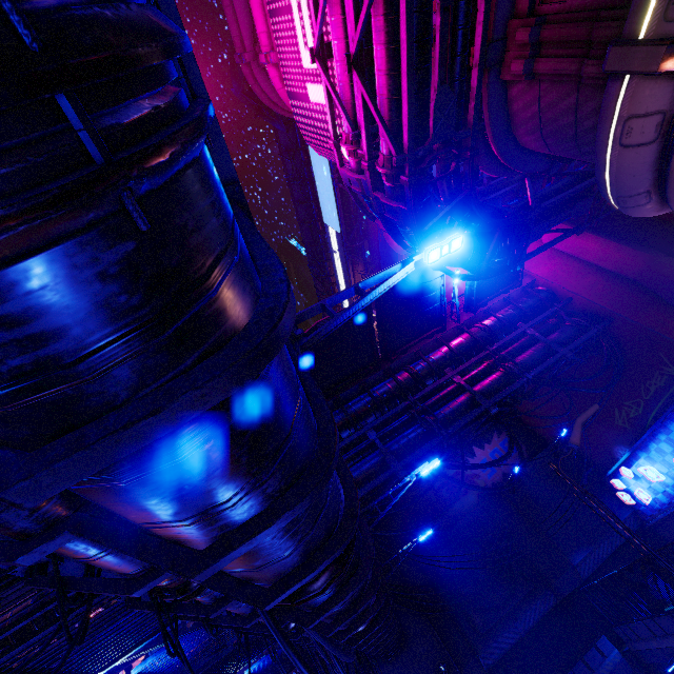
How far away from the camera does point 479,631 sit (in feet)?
61.3

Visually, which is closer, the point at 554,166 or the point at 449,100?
the point at 449,100

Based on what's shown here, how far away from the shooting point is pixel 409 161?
868 cm

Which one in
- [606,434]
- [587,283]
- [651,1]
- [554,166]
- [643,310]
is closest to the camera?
[651,1]

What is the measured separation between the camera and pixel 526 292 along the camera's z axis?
20500mm

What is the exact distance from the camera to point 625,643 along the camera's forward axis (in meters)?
18.3

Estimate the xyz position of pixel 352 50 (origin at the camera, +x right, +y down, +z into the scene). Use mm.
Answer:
(373, -7019, 8242)

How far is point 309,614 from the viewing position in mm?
4809

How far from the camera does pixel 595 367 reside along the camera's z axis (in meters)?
19.3

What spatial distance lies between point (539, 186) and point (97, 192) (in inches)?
782

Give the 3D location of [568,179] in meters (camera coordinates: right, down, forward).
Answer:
(9.51, -6.47, 13.86)

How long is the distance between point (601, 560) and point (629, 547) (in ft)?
11.3

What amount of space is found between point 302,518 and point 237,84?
1219 inches

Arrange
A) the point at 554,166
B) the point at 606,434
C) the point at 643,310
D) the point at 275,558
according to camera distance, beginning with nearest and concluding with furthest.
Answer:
1. the point at 275,558
2. the point at 554,166
3. the point at 643,310
4. the point at 606,434

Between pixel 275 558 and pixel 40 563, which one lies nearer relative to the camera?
pixel 275 558

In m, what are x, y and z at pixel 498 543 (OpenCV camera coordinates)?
(10.16, 13.00, 21.17)

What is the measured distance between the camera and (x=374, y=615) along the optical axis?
7137 millimetres

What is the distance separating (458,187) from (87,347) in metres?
11.6

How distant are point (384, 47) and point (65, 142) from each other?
9.35 m

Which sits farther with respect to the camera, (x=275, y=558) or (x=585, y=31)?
(x=585, y=31)

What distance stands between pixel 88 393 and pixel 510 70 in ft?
37.9

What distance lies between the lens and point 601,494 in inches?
854

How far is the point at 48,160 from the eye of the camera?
96 centimetres
